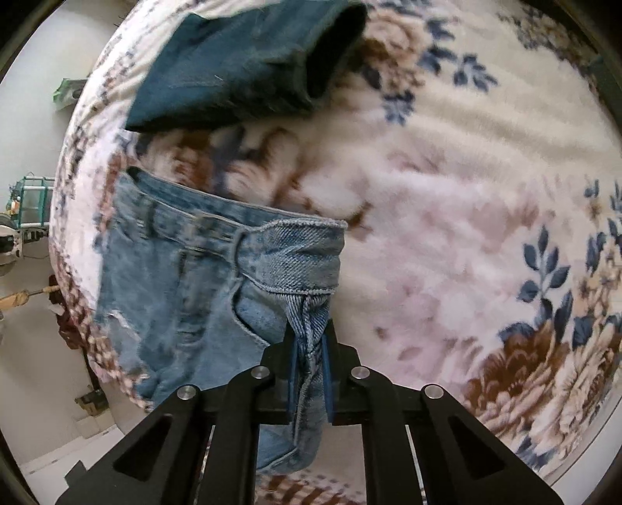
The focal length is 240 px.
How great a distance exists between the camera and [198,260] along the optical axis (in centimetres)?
23.0

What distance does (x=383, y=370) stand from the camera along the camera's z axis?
20.2 centimetres

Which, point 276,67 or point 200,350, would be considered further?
point 200,350

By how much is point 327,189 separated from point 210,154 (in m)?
0.15

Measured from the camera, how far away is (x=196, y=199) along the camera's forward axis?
23.4 cm

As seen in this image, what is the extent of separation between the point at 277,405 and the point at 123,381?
467 mm

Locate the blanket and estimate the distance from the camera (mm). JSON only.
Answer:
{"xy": [466, 194], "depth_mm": 162}

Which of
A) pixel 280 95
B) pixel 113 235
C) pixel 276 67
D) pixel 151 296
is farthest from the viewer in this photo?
pixel 113 235

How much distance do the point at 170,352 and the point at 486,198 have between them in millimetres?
399

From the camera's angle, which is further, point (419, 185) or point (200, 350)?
point (200, 350)

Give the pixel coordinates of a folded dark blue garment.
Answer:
[241,62]

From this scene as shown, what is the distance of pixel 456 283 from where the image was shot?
174 mm

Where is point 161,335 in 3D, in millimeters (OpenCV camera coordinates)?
(-204, 98, 276)

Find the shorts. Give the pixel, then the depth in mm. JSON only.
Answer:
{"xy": [186, 295], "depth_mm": 244}

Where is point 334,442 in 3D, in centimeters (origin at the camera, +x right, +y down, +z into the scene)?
(3.1, 21.3, 22.7)

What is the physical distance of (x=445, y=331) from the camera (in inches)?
7.11

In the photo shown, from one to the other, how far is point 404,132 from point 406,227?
0.280 ft

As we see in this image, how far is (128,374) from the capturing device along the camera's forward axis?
0.31 meters

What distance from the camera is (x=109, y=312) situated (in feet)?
1.09

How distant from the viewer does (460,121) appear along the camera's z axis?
0.15 meters

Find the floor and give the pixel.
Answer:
(35,349)
